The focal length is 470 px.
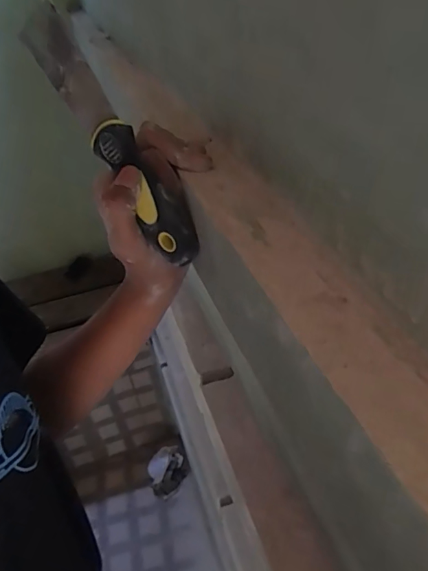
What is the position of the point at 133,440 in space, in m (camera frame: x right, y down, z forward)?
(-0.305, 0.587, 1.745)

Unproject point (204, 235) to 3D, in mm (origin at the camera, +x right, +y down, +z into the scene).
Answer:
(-6, -33, 313)

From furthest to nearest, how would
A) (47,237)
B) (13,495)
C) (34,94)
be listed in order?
(47,237), (34,94), (13,495)

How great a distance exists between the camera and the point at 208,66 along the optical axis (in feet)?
1.152

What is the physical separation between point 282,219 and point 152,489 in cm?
155.7

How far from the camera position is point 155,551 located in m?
1.444

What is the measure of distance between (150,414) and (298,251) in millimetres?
1520

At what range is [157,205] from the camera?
1.068ft

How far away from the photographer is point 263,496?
1.421 feet

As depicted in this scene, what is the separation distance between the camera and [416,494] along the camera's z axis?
13.8 centimetres

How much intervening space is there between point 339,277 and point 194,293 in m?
0.467

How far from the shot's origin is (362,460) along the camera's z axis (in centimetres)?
16.4

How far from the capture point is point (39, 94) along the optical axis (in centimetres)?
145.8

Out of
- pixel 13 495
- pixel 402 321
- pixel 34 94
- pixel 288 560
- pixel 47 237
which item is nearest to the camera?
pixel 402 321

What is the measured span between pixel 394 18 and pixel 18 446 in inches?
11.28

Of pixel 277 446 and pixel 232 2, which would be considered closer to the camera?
pixel 232 2

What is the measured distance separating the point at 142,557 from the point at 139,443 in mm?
416

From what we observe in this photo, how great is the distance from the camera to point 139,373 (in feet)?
4.982

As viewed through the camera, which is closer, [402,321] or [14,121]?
[402,321]

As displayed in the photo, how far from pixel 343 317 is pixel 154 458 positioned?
157.4 centimetres

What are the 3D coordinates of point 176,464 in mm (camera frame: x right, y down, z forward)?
(-133, 643, 1645)

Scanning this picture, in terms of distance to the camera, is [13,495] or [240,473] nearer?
[13,495]

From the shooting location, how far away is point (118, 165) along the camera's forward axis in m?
0.330
